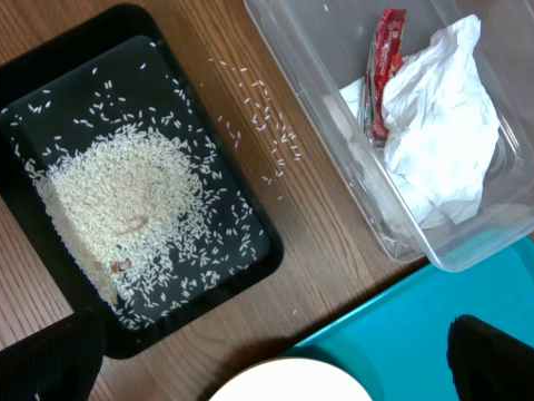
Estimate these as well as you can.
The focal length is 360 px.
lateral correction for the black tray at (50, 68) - Left
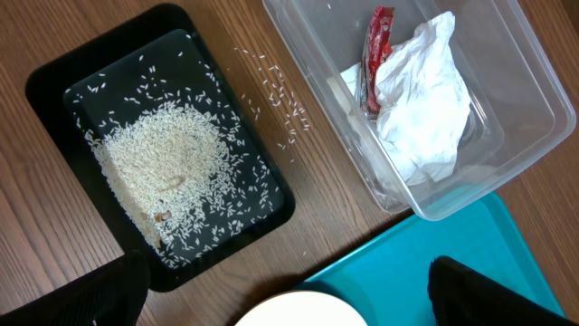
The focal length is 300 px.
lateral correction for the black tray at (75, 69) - Left
